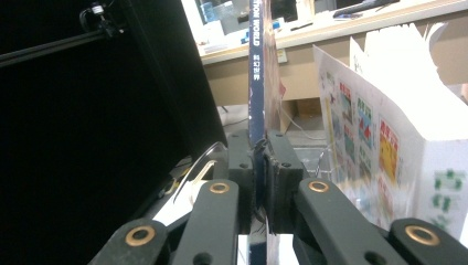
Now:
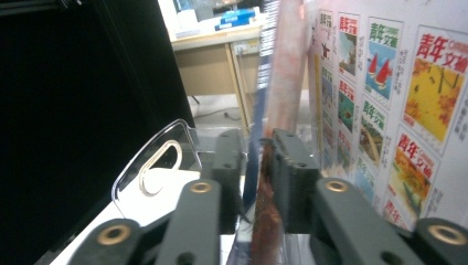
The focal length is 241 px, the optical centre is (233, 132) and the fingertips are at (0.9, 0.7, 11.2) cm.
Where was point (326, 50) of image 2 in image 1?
[332, 98]
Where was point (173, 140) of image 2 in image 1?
[214, 160]
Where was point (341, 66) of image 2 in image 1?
[344, 115]
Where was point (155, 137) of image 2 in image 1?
[200, 158]
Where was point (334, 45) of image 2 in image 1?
[338, 98]
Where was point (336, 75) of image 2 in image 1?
[341, 119]
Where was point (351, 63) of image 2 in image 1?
[349, 116]
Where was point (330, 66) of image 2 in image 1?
[336, 111]
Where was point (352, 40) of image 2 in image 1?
[348, 101]
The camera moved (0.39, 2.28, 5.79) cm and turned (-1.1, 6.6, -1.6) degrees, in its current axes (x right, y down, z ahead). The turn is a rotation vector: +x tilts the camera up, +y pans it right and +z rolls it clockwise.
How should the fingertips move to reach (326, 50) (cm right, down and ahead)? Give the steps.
Same point in image 1: (332, 98)
Lens distortion: small
Corrected for the turn = (332, 98) rotated by (1.1, -6.6, 1.6) degrees = (302, 97)
Disparity in y = 97 - 50 = 47 px
Pixels from centre = 97 - 132 = -35 px
Depth = (focal length × move down - pixels from centre × move ahead) / disparity = (241 × 2.28 - (-35) × 5.79) / 47 = (549.48 - (-202.65)) / 47 = 752.13 / 47 = 16.0 cm
Right of the camera = (x - centre x) × depth / focal length = (326 - 233) × 16.0 / 241 = 6.2 cm
Down from the camera = (y - centre y) × depth / focal length = (50 - 132) × 16.0 / 241 = -5.4 cm
Offset = (right, down, depth) - fingertips = (6.2, -5.4, 16.0) - (0.9, 0.7, 11.2) = (5.3, -6.1, 4.8) cm
Between the fingers? no
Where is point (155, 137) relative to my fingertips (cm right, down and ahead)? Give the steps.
Same point in image 1: (200, 158)
Lens distortion: small
Corrected for the turn = (200, 158) rotated by (1.1, -6.6, 1.6) degrees = (171, 153)
Disparity in x = 171 - 155 = 16 px
Pixels from centre = 171 - 233 = -62 px
Depth = (focal length × move right - pixels from centre × move ahead) / disparity = (241 × 0.39 - (-62) × 5.79) / 16 = (93.99 - (-358.98)) / 16 = 452.97 / 16 = 28.3 cm
Right of the camera ≈ -9.3 cm
Down from the camera ≈ 0.5 cm
Offset = (right, down, depth) - fingertips = (-9.3, 0.5, 28.3) - (0.9, 0.7, 11.2) = (-10.2, -0.2, 17.1) cm
Between the fingers? no
